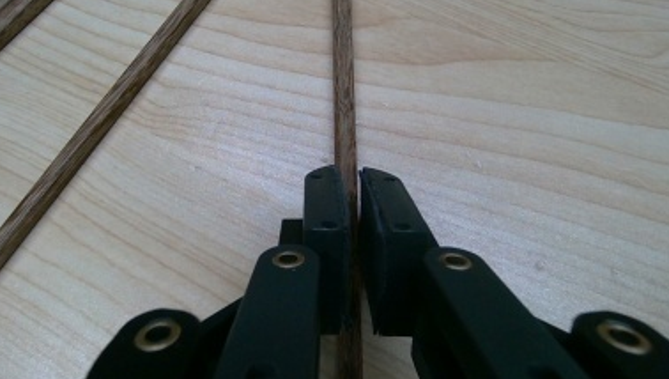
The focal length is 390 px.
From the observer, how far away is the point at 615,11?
0.15m

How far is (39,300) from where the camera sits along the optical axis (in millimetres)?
102

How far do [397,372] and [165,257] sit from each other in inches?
2.76

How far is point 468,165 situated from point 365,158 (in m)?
0.03

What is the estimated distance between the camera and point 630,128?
0.13 m

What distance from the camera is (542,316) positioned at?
105 millimetres

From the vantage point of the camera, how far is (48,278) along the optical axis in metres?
0.10

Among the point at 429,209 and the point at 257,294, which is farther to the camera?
the point at 429,209

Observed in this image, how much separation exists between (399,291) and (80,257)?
0.299 feet

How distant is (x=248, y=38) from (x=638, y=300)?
14.9cm

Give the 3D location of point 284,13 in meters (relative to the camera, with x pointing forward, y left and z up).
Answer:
(0.150, 0.020, 0.069)

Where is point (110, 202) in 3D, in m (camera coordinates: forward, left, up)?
(0.115, 0.069, -0.004)

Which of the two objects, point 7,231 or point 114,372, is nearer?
point 114,372

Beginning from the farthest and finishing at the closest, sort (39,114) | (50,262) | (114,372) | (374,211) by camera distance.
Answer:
(39,114)
(50,262)
(374,211)
(114,372)

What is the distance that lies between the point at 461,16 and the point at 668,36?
0.08 m

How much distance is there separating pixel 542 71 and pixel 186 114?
0.13 m

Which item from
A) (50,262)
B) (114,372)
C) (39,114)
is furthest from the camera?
(39,114)

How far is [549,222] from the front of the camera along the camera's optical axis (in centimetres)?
11.6

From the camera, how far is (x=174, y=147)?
12.3cm

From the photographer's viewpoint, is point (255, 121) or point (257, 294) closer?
point (257, 294)

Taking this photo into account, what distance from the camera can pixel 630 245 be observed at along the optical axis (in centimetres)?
11.4

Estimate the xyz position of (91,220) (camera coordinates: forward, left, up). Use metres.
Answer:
(0.112, 0.073, -0.009)

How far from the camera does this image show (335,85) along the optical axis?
5.33 inches
